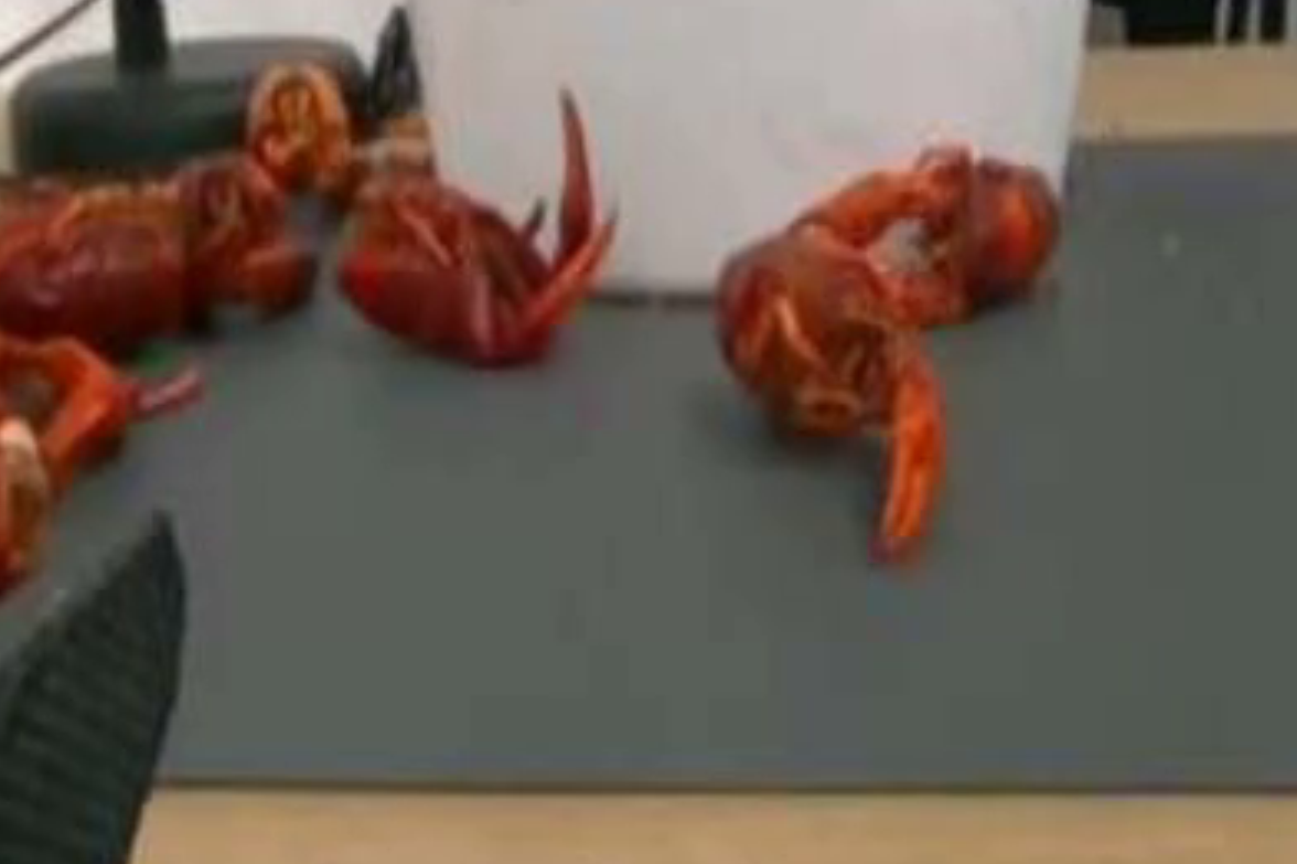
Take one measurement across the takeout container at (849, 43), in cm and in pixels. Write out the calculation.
Physical span ≈ 17.9 cm
Endpoints: (421, 64), (1082, 33)
Span in pixels = √((1082 − 421)² + (64 − 33)²) = 662 px
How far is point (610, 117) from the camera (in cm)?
40.5
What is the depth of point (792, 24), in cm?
39.0
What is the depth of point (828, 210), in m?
0.393
